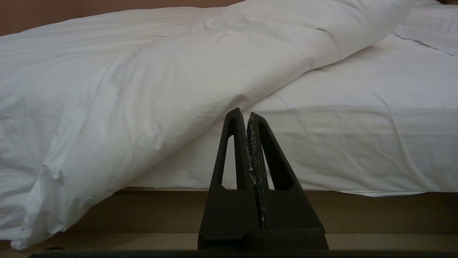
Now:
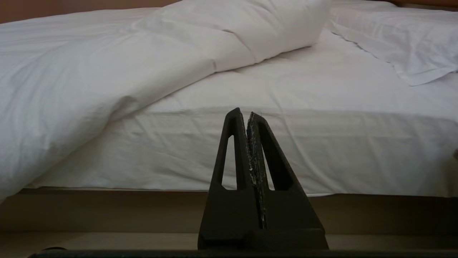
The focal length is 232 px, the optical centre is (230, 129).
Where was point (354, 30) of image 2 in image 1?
[414, 29]
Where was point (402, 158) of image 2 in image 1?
out of view
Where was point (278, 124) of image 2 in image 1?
[385, 123]
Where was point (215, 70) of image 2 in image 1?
[309, 69]
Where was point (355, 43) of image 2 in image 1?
[418, 41]
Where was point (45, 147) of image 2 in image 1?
[157, 147]
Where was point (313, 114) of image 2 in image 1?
[422, 112]
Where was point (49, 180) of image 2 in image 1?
[141, 180]
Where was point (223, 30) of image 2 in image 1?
[316, 29]
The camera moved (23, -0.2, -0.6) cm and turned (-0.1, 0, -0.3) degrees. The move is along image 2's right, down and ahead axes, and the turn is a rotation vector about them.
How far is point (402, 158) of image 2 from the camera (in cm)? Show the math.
Same point in image 1: out of view, so can't triangulate
Depth by eye ≈ 52.0 cm
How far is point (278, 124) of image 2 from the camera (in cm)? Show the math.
Same point in image 1: (385, 123)
Lens distortion: small
With the camera's turn undone = (385, 123) rotated by (0.1, 0, 0.3) degrees = (385, 123)
Shift in x = 385 − 278 = 107 px
Pixels from centre = 385 − 230 = 155 px
Depth = (focal length × move right − pixels from centre × move ahead) / shift = (232 × 23 − 155 × (-0.6)) / 107 = (5336 − (-93)) / 107 = 5429 / 107 = 50.7 cm
